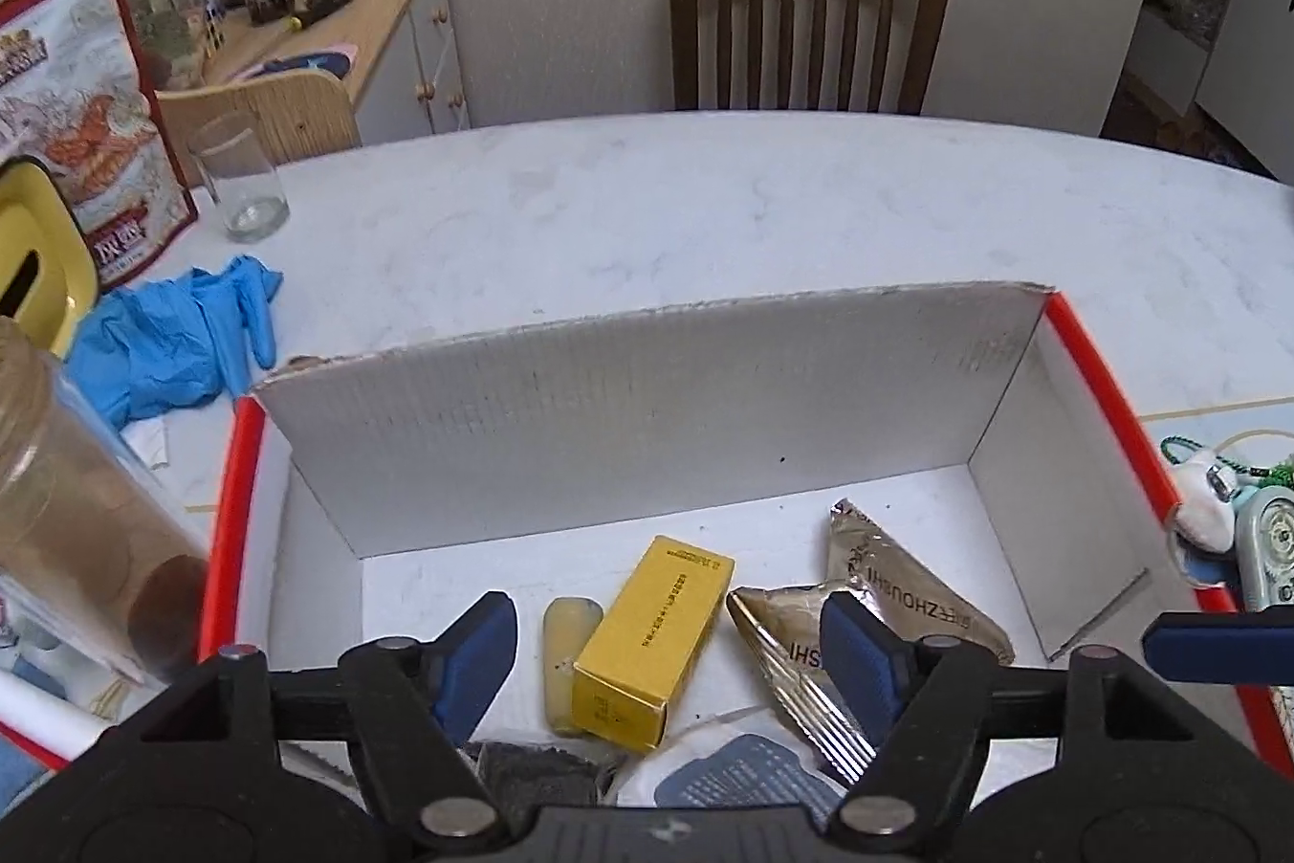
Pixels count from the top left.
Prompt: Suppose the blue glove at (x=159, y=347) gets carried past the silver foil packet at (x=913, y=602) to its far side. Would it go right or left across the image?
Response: Right.

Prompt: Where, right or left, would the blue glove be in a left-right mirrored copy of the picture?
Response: Right.

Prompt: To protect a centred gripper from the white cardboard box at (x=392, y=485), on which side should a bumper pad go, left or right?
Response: Left.

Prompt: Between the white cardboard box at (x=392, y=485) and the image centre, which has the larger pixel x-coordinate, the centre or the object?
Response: The centre.

